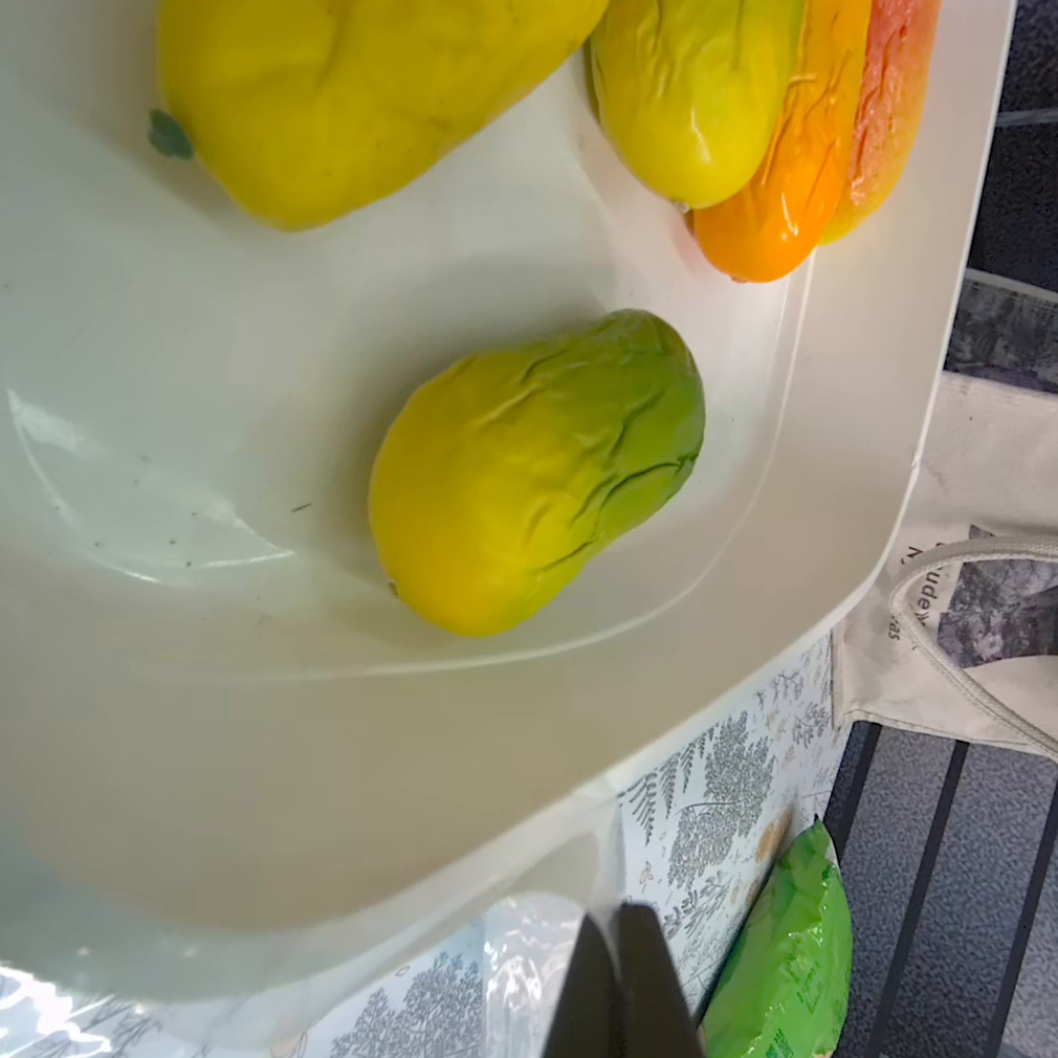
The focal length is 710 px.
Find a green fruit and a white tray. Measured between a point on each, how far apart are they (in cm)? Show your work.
Green fruit: pixel (538, 449), depth ≈ 15.6 cm
White tray: pixel (22, 401), depth ≈ 11.8 cm
Offset across the image ≈ 8.3 cm
Depth offset = 15.6 − 11.8 = 3.8 cm
Straight-line distance = √(offset across the image² + depth offset²) = √(8.3² + 3.8²) = 9.1 cm
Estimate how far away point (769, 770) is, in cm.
52.3
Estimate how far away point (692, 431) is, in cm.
20.5
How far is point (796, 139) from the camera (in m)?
0.22
